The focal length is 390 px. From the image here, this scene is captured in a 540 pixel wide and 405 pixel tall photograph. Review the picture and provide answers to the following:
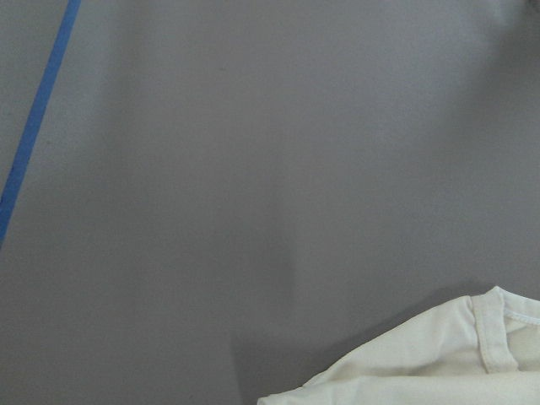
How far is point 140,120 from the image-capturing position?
272mm

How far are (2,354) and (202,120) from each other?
0.186 metres

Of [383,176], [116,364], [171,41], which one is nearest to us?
[116,364]

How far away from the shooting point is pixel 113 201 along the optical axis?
9.96 inches

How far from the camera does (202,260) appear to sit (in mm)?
245

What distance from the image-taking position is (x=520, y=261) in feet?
0.842

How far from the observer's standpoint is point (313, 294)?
0.795 feet

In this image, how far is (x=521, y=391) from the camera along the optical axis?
231 mm

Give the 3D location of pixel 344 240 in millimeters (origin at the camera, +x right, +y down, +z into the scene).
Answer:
(48, 23, 254)

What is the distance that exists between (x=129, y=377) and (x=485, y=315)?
21.5 centimetres

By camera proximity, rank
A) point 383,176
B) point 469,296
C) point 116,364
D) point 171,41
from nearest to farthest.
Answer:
1. point 116,364
2. point 469,296
3. point 383,176
4. point 171,41

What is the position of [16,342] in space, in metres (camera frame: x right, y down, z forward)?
(-0.146, 0.079, 0.224)

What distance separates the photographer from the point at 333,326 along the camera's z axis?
0.237 m

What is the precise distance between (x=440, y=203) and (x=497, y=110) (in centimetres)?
9.2

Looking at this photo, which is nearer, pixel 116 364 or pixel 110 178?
pixel 116 364

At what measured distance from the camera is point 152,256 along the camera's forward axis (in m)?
0.243

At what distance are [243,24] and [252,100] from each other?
6.7 centimetres

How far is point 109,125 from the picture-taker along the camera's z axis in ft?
0.882

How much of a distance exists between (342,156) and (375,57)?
0.289 ft

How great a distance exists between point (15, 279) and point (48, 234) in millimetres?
31

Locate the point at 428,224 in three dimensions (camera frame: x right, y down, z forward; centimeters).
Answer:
(10.5, 1.3, 26.1)

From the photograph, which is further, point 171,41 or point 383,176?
point 171,41

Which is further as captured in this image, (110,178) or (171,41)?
(171,41)
